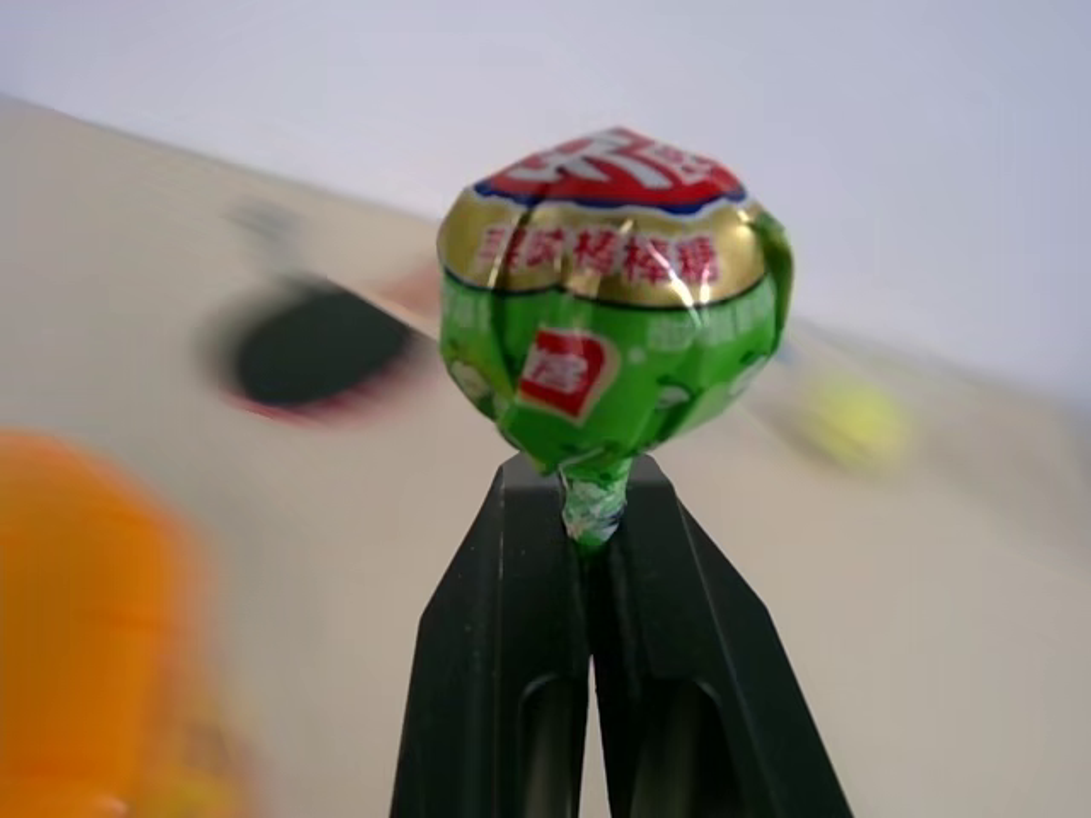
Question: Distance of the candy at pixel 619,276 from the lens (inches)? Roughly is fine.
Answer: Maybe 2 in.

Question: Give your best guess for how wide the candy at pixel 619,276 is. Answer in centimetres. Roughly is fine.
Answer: Close to 3 cm.

